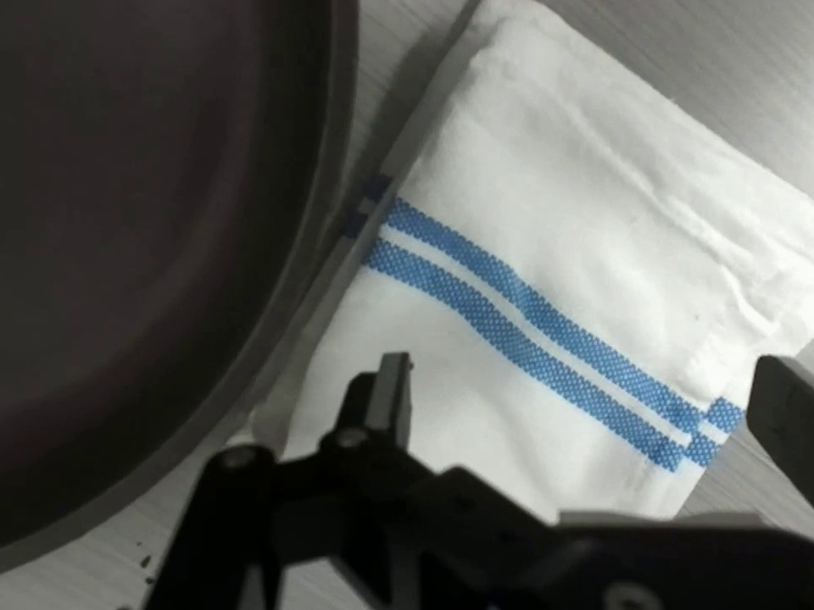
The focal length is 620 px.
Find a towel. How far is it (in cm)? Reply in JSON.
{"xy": [593, 257], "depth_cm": 21.9}
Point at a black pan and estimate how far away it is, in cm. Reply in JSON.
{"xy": [134, 119], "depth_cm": 20.2}
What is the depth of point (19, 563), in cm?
17.2
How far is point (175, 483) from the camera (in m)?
0.23
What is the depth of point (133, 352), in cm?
21.5
